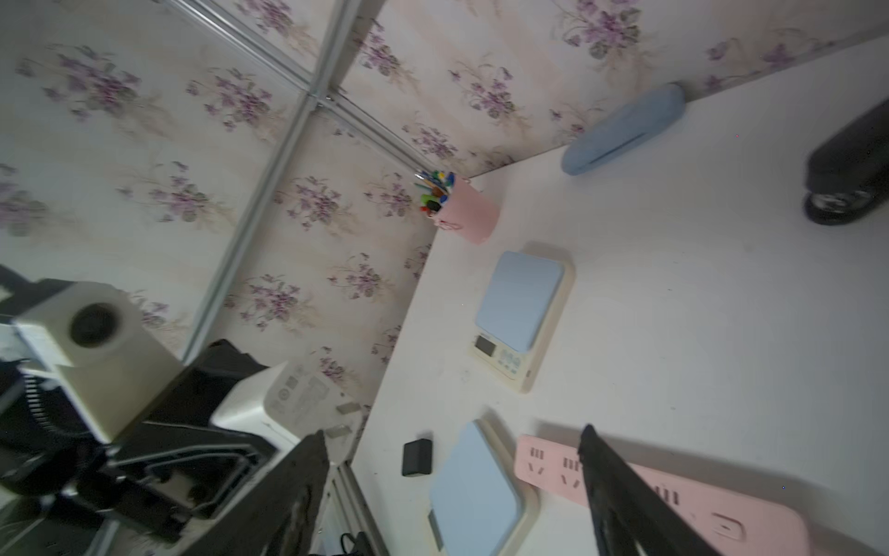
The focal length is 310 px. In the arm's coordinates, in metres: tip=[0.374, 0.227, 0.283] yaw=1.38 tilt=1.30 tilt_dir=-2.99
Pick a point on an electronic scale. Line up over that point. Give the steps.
Electronic scale: at (529, 288)
Spot straight below the gripper: (722, 505)
Offset right in the picture ≈ -0.119 m
Offset up in the picture ≈ 0.241 m
Picture right, in the arm's axes = (cos(yaw), sin(yaw)) = (cos(1.38), sin(1.38)) = (0.190, 0.982)
Picture up, in the arm's axes = (-sin(yaw), cos(yaw)) = (-0.982, 0.190)
Move = offset right × picture right + offset up × picture up = -0.119 × (0.190, 0.982) + 0.241 × (-0.982, 0.190) = (-0.259, -0.071) m
New position = tip + move = (0.374, 0.227) + (-0.259, -0.071) = (0.115, 0.156) m
Distance to move = √((-0.259)² + (-0.071)²) = 0.269 m
Lined up to begin with (within 0.02 m)? 0.269 ≥ 0.02, so no
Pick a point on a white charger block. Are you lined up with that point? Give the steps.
White charger block: at (285, 404)
Spot straight below the gripper: (722, 505)
Offset right in the picture ≈ -0.089 m
Offset up in the picture ≈ 0.030 m
Picture right, in the arm's axes = (cos(yaw), sin(yaw)) = (cos(1.38), sin(1.38)) = (0.190, 0.982)
Picture up, in the arm's axes = (-sin(yaw), cos(yaw)) = (-0.982, 0.190)
Move = offset right × picture right + offset up × picture up = -0.089 × (0.190, 0.982) + 0.030 × (-0.982, 0.190) = (-0.046, -0.082) m
New position = tip + move = (0.374, 0.227) + (-0.046, -0.082) = (0.328, 0.145) m
Distance to move = √((-0.046)² + (-0.082)²) = 0.094 m
Lined up (within 0.02 m)? 0.094 ≥ 0.02, so no
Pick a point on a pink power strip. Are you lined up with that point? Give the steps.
Pink power strip: at (745, 526)
Spot straight below the gripper: (722, 505)
Offset right in the picture ≈ 0.008 m
Offset up in the picture ≈ -0.010 m
Picture right, in the arm's axes = (cos(yaw), sin(yaw)) = (cos(1.38), sin(1.38)) = (0.190, 0.982)
Picture up, in the arm's axes = (-sin(yaw), cos(yaw)) = (-0.982, 0.190)
Move = offset right × picture right + offset up × picture up = 0.008 × (0.190, 0.982) + (-0.010) × (-0.982, 0.190) = (0.011, 0.006) m
New position = tip + move = (0.374, 0.227) + (0.011, 0.006) = (0.385, 0.233) m
Distance to move = √(0.011² + 0.006²) = 0.013 m
Lined up (within 0.02 m)? 0.013 < 0.02, so yes
